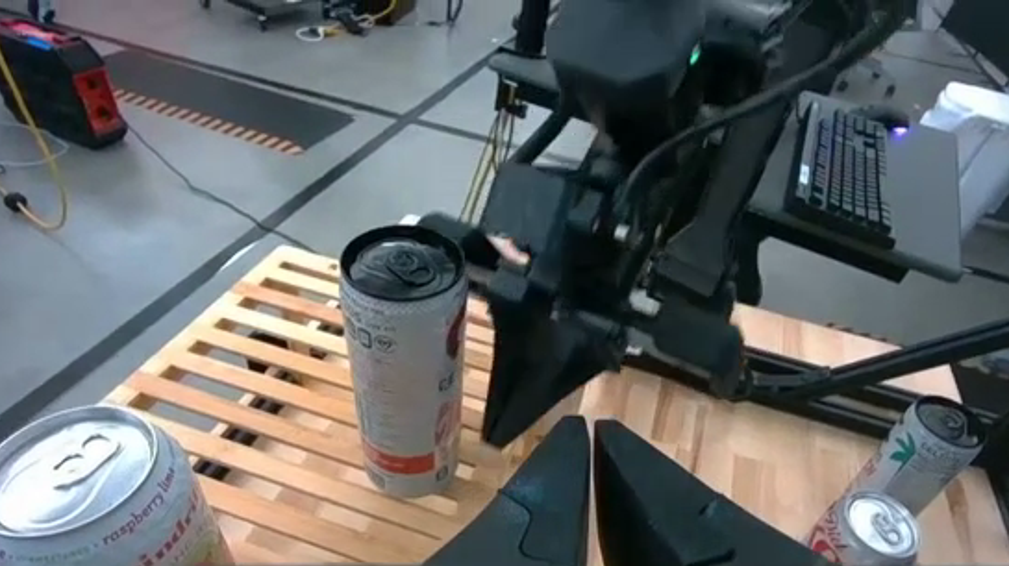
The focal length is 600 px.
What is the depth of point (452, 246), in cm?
27.2
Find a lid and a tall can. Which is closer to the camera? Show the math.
Lid: pixel (69, 468), depth ≈ 20.6 cm
Tall can: pixel (406, 287), depth ≈ 25.3 cm
Compare the depths: 20.6 < 25.3
Closer to the camera: lid
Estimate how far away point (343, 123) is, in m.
2.957
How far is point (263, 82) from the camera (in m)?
3.190
